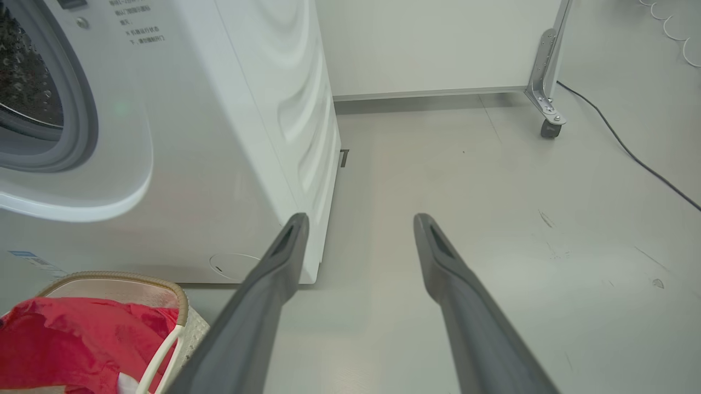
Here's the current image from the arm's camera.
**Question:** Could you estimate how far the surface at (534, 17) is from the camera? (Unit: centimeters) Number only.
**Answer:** 63.4

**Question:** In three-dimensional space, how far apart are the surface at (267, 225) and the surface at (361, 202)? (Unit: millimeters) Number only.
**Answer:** 311

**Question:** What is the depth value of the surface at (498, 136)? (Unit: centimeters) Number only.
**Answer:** 73.2

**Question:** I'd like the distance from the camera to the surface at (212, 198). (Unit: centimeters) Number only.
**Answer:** 30.5

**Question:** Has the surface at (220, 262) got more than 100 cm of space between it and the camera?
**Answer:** No.

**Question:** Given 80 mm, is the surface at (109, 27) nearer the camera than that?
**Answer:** No.

